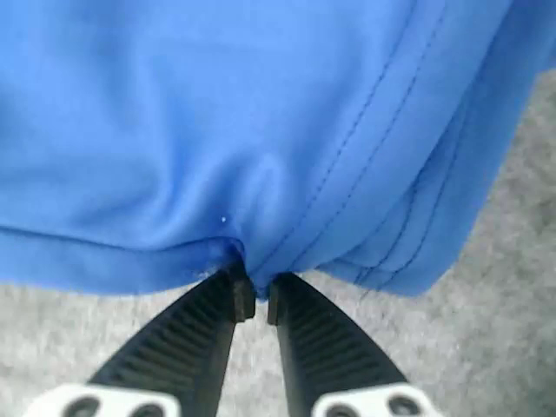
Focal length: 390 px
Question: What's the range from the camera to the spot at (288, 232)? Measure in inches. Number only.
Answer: 4.4

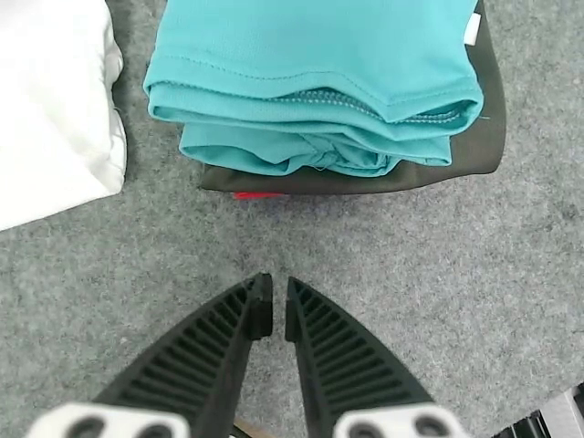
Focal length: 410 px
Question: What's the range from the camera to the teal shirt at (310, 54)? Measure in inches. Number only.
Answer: 7.1

